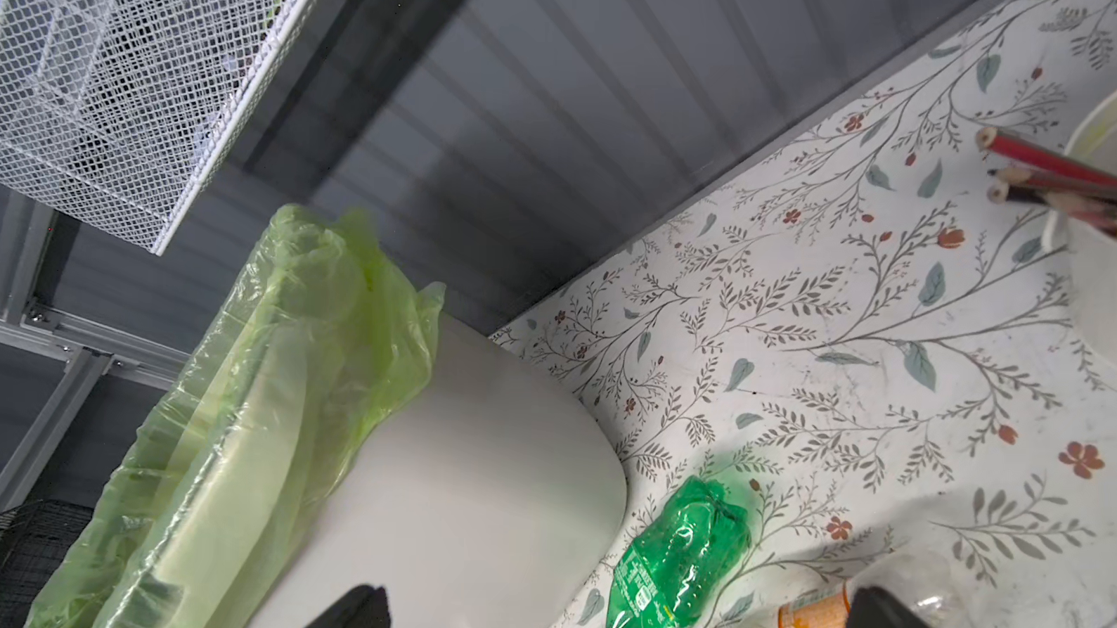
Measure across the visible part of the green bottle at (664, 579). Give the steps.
Real size ~ 6.6 cm
Edges: (625, 551), (703, 608)
Apparent size = sqrt((703 - 625)**2 + (608 - 551)**2) = 97 px
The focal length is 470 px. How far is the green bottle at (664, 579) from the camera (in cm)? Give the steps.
Distance from the camera = focal length * real size / apparent size = 470 * 6.6 / 97 = 32.0 cm
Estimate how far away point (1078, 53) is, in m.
0.319
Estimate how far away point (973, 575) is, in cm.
25.5
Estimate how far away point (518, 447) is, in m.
0.327
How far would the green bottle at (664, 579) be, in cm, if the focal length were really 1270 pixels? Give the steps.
Distance from the camera = focal length * real size / apparent size = 1270 * 6.6 / 97 = 86.4 cm
